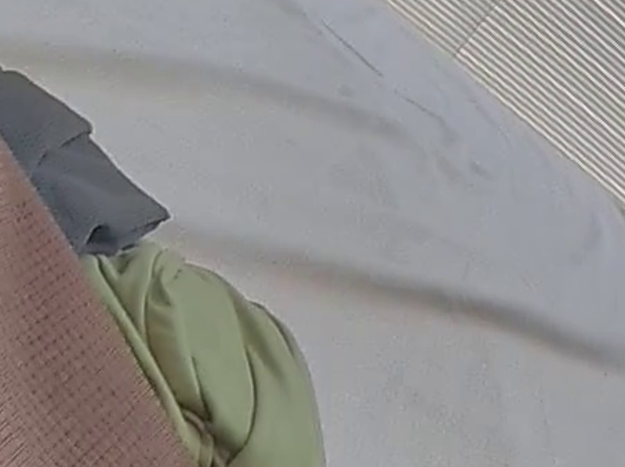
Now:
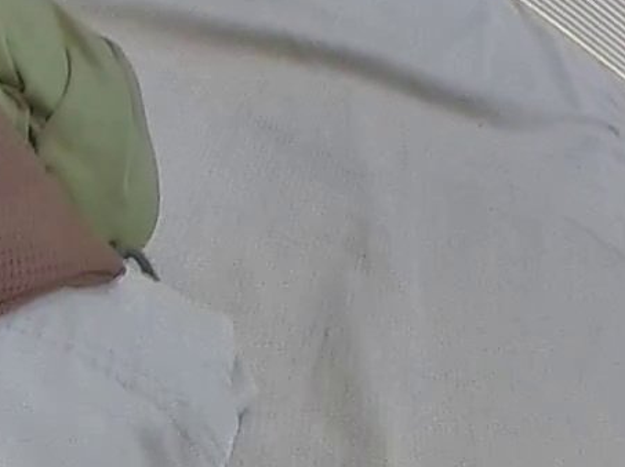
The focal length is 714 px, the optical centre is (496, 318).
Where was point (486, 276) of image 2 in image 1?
out of view
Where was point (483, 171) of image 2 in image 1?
[614, 433]
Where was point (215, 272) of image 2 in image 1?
out of view
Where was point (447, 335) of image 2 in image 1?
out of view
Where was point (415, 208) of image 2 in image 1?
out of view
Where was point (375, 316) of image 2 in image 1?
out of view
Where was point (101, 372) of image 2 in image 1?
out of view
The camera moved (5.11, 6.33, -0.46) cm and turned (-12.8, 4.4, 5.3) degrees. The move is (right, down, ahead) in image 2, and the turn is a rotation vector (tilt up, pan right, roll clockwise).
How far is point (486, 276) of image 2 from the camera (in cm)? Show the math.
Match in image 1: out of view, so can't triangulate
Depth ≈ 38.1 cm
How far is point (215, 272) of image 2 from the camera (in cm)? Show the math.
Match in image 1: out of view, so can't triangulate
Depth ≈ 25.8 cm
